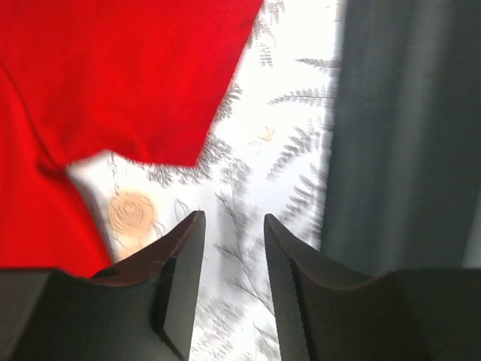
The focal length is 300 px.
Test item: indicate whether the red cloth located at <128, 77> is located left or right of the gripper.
Left, judging by the image.
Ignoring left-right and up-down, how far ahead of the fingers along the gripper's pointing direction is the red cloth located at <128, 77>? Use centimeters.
Close to 5.2 centimeters.
